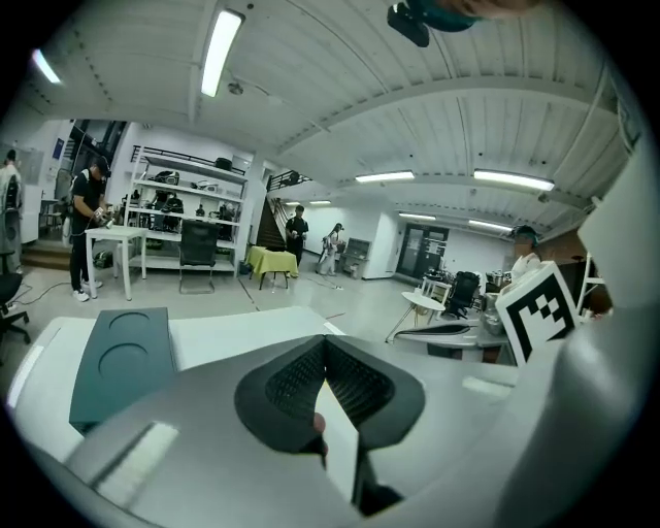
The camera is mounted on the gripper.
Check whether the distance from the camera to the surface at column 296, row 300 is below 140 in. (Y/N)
Y.
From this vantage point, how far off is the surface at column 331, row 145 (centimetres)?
About 261.4 cm.
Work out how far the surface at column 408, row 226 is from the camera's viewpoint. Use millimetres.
About 5671 mm.
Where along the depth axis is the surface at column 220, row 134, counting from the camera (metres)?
About 2.176 m.
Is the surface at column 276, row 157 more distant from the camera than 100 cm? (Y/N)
Y.
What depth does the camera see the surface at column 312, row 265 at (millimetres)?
About 5059 mm.
